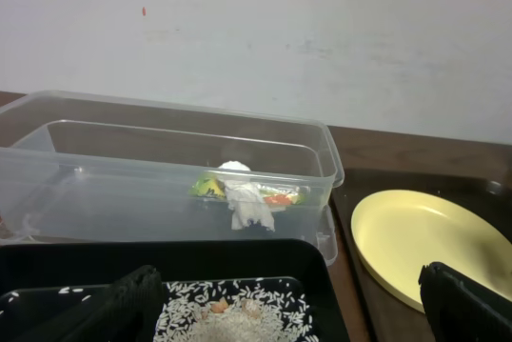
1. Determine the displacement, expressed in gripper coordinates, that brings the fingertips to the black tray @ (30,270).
Left: 7.9 in, down: 4.0 in, forward: 4.2 in
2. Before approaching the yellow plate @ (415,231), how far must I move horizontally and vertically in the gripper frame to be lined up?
Right: 5.9 in, down: 6.0 in
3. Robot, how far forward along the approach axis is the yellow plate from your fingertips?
9.0 in
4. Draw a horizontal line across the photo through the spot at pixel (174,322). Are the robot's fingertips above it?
Yes
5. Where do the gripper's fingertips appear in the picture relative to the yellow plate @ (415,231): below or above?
Below
